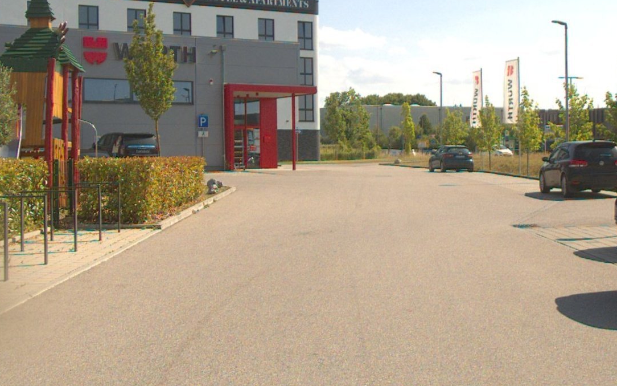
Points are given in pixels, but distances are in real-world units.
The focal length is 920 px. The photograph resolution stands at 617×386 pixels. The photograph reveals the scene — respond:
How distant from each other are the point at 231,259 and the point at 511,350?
574 cm

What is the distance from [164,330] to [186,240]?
683 cm

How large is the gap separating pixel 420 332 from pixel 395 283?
255 centimetres

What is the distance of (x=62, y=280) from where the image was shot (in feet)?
32.4

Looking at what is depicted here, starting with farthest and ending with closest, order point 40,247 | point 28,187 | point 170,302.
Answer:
point 28,187 → point 40,247 → point 170,302

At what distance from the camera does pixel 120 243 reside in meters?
13.6

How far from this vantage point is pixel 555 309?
8428 mm

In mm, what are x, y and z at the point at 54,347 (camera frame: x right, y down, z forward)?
(-1820, 1051, 6671)

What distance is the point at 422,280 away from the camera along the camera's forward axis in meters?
10.2

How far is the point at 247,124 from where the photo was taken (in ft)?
176

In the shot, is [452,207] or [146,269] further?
[452,207]

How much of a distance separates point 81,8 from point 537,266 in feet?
224

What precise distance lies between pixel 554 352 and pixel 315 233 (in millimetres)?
8861

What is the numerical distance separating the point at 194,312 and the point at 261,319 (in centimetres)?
63

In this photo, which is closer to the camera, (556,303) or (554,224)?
(556,303)

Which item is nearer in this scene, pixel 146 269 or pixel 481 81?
pixel 146 269

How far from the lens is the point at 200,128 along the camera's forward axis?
47.5 metres

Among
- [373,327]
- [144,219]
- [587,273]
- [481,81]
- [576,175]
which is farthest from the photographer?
[481,81]

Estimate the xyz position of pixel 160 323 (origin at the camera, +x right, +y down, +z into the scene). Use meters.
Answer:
(-1.22, 1.02, 7.62)

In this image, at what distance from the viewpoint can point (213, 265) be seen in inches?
444

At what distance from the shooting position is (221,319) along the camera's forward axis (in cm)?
776

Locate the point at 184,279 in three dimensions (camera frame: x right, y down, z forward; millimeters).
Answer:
(-1355, 896, 10122)

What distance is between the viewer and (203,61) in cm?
4778
